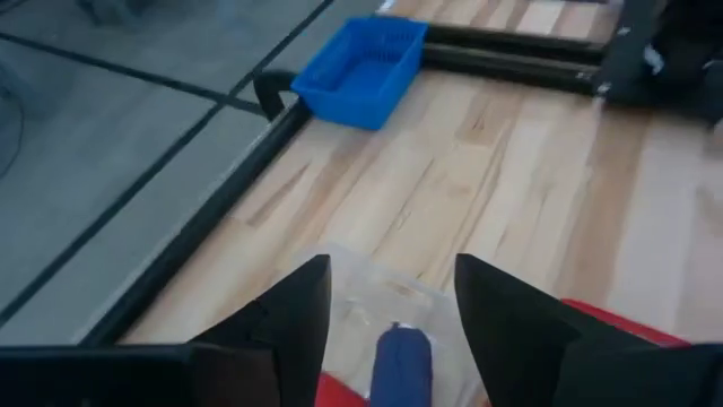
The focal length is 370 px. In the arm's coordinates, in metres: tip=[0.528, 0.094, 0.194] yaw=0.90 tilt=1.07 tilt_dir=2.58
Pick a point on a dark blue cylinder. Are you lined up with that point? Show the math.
Dark blue cylinder: at (401, 362)
Going straight down, the gripper lands at: (428, 390)
Offset right in the image ≈ -0.015 m
Offset up in the image ≈ 0.017 m
Image right, in the arm's axes = (cos(yaw), sin(yaw)) = (cos(0.90), sin(0.90)) = (0.622, 0.783)
Image up, in the arm's axes = (-sin(yaw), cos(yaw)) = (-0.783, 0.622)
Move = offset right * image right + offset up * image up = -0.015 * (0.622, 0.783) + 0.017 * (-0.783, 0.622) = (-0.023, -0.001) m
Goal = tip + move = (0.528, 0.094) + (-0.023, -0.001) = (0.505, 0.093) m
Length of the move = sqrt((-0.023)^2 + (-0.001)^2) = 0.023 m
Lined up (within 0.02 m)? 0.023 >= 0.02, so no
